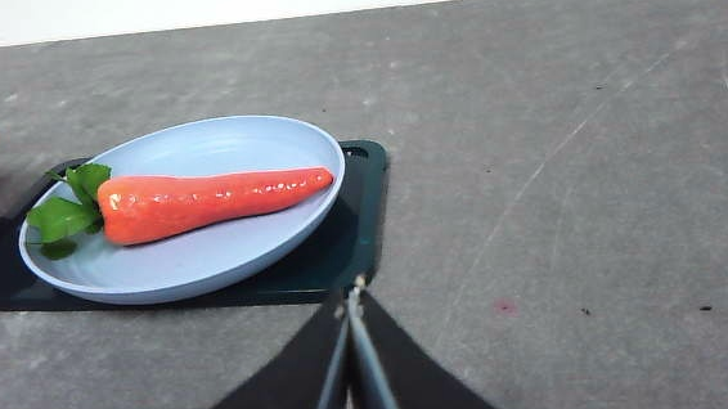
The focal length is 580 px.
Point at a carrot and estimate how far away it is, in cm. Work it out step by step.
Pixel: (147, 207)
Edge pixels: (101, 211), (299, 202)
Apparent span = sqrt((299 - 101)^2 + (211 - 202)^2) = 198 px
Physical span ≈ 11.5 cm
Depth = focal length * physical span / apparent span = 580 * 11.5 / 198 = 33.7 cm
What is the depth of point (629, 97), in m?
0.44
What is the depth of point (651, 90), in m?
0.45
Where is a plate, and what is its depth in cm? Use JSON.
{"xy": [192, 264], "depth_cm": 33.6}
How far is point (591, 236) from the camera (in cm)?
31.8
